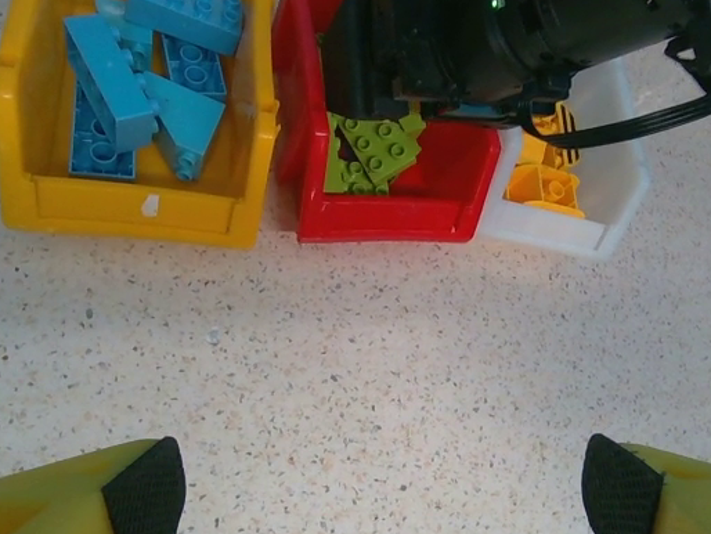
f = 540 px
Judging by eye, the yellow bin seen at (129, 210) is 0.272 m from the camera.
The estimated depth of the surface at (710, 56) from the camera is 0.174 m.
Comparing the white bin seen at (599, 204) with the surface at (168, 533), the object at greater depth is the white bin seen at (599, 204).
The estimated depth of the surface at (684, 321) from the camera is 0.445 m.
The distance from the camera to the surface at (313, 50) is 0.302 m.
The distance between the lens and the surface at (596, 188) is 0.406 m.
